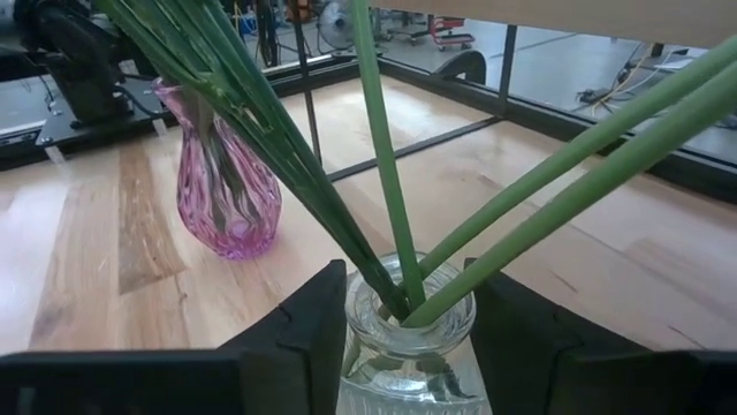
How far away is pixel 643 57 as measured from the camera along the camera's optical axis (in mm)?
2797

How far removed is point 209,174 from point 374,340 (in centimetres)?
15.4

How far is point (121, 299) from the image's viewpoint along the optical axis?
0.222 metres

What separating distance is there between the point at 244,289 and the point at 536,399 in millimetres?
185

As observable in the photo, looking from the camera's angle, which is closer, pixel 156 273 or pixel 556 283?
pixel 556 283

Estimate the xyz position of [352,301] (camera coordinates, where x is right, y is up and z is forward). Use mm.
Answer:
(-4, -25, 101)

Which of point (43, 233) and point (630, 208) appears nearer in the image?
point (630, 208)

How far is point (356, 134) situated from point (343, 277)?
0.309 meters

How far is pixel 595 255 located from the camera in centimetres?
21.5

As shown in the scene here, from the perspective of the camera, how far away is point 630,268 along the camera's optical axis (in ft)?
0.671

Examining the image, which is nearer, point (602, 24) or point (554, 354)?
point (554, 354)

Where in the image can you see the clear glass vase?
[410, 345]

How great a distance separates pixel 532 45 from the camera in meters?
3.693

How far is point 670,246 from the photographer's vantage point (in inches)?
8.47

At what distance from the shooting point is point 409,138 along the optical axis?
1.204ft

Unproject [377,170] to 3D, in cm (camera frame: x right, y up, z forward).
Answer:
(0.7, 3.3, 32.1)

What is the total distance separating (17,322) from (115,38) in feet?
1.060

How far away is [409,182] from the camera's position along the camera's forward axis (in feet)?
0.986
